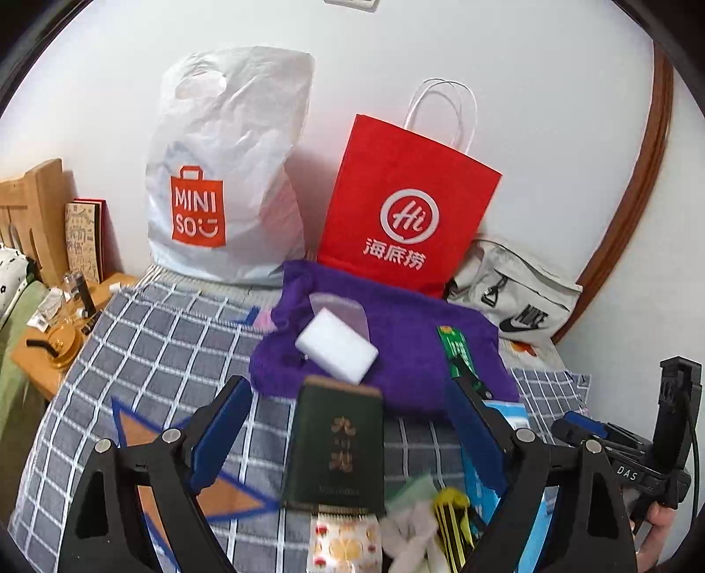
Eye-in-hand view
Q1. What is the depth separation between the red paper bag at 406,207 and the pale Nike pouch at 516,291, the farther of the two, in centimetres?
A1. 7.6 cm

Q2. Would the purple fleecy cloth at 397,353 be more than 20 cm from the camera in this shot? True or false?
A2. true

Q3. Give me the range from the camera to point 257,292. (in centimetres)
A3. 39.0 cm

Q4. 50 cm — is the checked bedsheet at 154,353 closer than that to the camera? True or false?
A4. true

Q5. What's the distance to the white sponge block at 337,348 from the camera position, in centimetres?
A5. 29.4 cm

